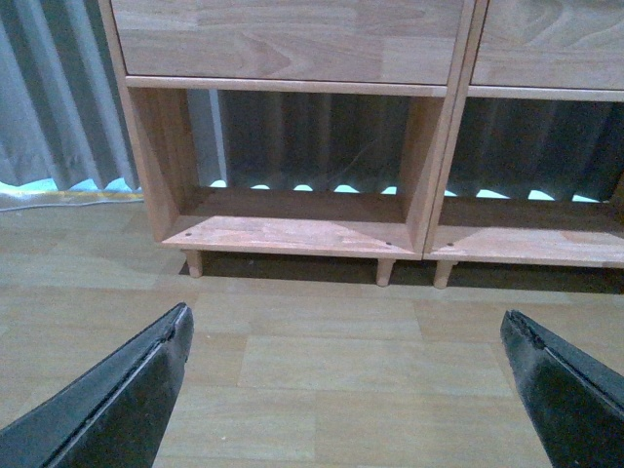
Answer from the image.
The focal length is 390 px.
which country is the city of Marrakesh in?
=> Marrakesh is in Morocco.
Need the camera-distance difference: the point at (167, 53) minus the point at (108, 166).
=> -0.549 m.
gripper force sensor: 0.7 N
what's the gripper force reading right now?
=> 0.7 N
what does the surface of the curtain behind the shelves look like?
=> It hangs in vertical folds, like ripples.
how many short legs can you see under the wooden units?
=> Three short legs are visible.
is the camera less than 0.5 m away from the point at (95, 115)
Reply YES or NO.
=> NO
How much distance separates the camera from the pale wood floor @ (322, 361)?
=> It's 0.751 m away.
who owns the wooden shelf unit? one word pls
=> Unknown
